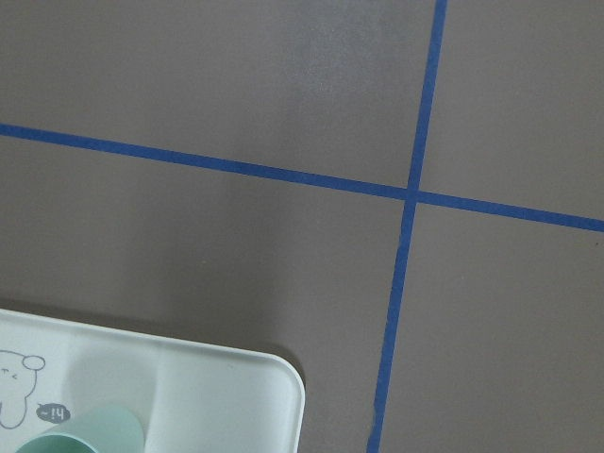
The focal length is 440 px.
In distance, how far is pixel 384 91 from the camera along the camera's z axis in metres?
0.373

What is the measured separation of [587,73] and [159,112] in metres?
0.370

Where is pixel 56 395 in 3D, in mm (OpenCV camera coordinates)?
(-205, 142, 361)

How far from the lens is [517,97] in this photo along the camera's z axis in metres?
0.372

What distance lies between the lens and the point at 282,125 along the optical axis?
373 millimetres

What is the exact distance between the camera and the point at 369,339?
14.34 inches

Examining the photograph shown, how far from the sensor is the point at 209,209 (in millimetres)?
370

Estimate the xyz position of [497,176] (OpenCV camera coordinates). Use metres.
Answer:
(0.166, -0.042, 0.369)

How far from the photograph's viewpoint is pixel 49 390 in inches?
14.20

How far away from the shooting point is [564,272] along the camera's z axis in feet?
1.200

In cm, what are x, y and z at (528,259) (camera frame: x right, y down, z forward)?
(19.1, 2.9, 36.6)

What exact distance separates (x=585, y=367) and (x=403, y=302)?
0.161 metres

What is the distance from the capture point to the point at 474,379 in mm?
362

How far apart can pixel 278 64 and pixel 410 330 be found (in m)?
0.252

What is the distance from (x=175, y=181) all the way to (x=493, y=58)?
0.960ft

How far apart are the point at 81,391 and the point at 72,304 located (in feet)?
0.237

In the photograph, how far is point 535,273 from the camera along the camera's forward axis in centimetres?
36.6

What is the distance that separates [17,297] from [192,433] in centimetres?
18.7
